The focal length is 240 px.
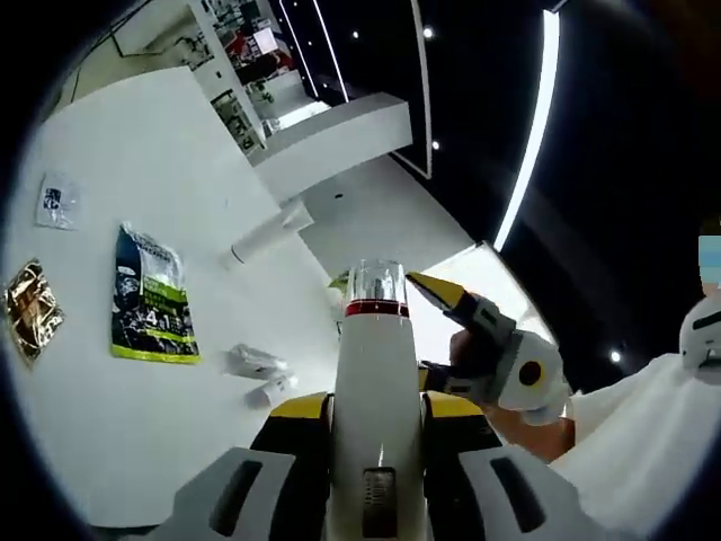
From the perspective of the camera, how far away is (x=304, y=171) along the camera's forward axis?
262.1 centimetres

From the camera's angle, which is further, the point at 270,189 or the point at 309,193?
the point at 309,193

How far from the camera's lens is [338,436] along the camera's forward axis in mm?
81

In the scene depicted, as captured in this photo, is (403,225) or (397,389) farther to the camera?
(403,225)

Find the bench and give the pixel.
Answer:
(124,428)

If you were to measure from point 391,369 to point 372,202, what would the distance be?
11.374ft

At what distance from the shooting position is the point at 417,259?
2933mm

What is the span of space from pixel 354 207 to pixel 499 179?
2.038 m

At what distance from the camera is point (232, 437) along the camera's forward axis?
192mm

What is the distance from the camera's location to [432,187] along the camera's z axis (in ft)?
10.950

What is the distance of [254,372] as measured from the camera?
0.995 ft

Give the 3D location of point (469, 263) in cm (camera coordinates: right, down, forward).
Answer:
(125.0, -28.8, 287.1)

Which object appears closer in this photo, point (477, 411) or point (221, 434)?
point (477, 411)

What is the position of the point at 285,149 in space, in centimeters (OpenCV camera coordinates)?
(-97.1, -153.5, 223.9)

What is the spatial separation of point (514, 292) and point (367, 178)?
2.738m

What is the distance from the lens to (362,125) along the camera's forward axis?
7.821ft

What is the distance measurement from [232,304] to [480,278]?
9.525ft

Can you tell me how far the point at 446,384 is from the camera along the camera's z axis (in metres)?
0.182

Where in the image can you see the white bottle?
(377,389)
